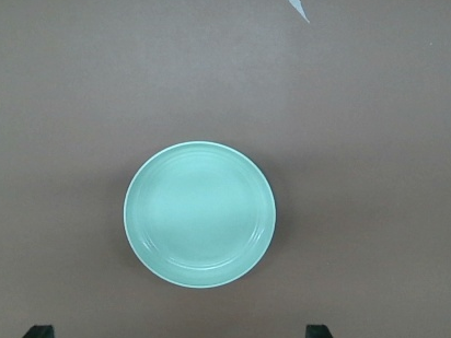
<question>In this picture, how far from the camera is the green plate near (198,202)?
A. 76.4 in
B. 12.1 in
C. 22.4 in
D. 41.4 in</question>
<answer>C</answer>
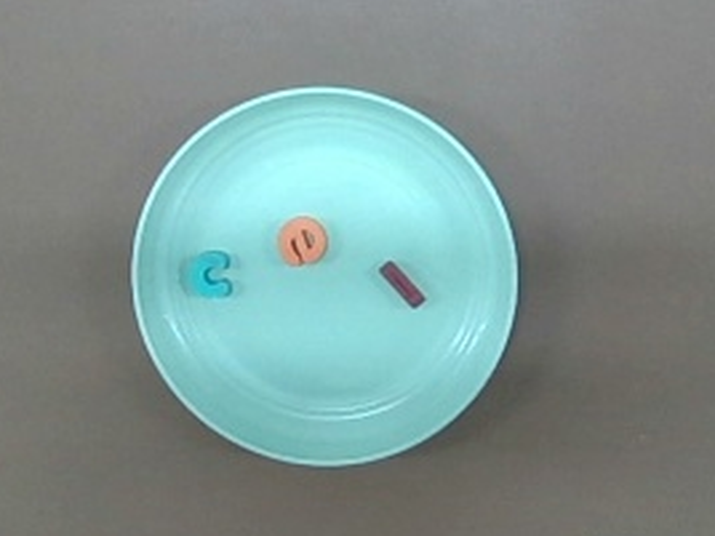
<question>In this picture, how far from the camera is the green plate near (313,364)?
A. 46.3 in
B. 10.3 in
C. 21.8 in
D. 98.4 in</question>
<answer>C</answer>
